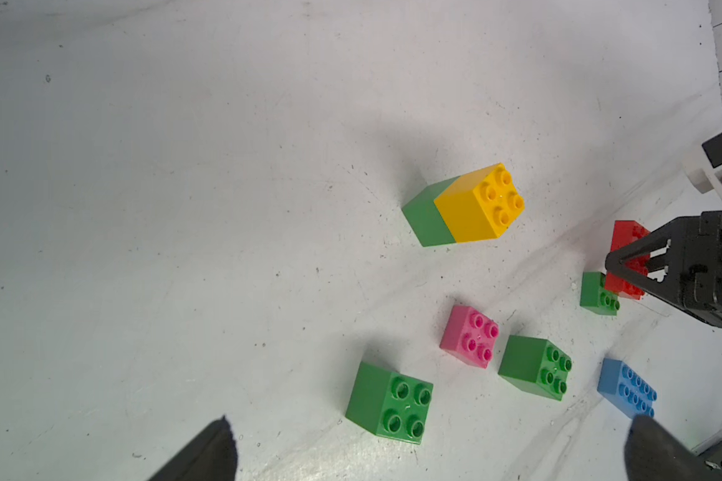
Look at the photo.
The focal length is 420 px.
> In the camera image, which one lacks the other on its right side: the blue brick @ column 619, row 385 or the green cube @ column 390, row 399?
the blue brick
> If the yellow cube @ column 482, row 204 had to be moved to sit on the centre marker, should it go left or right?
left
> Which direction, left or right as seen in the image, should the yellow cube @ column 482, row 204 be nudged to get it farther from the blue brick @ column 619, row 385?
left
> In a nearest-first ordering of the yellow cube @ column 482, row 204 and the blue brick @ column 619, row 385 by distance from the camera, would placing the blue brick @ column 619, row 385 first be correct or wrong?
wrong
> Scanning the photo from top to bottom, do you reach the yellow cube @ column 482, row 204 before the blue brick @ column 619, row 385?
yes
